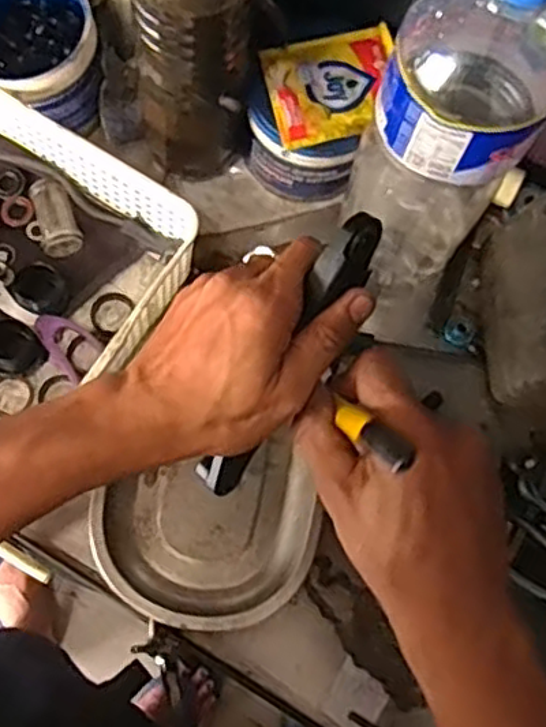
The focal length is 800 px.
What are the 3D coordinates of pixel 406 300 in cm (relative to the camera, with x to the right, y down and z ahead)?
(10.1, -4.9, 62.2)

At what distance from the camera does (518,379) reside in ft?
1.83

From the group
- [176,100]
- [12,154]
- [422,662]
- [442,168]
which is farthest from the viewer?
[12,154]

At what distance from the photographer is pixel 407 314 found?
62.3 centimetres

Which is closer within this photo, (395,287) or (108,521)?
(108,521)

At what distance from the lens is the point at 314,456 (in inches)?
15.43

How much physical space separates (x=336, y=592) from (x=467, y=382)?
18.5 cm

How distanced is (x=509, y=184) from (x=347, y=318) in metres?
0.28

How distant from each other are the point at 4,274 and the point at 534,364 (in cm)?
38.2

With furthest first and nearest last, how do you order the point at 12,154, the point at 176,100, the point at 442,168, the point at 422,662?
the point at 12,154 → the point at 176,100 → the point at 442,168 → the point at 422,662

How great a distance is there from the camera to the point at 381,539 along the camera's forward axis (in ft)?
1.21

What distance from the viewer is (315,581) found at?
561 mm

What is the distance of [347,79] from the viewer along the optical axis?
0.55 m

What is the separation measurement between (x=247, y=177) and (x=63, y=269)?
16.5 cm

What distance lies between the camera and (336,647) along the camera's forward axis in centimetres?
55.2

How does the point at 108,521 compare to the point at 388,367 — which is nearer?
the point at 388,367

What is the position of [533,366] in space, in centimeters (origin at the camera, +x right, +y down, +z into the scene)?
(16.9, 0.1, 54.2)

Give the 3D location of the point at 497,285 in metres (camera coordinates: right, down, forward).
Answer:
(0.160, -0.056, 0.589)

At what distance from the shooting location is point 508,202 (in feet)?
2.00

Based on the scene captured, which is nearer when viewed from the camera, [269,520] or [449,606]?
[449,606]

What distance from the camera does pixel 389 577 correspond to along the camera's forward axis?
368mm

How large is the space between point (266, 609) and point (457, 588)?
193 mm

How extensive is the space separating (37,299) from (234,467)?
22.0cm
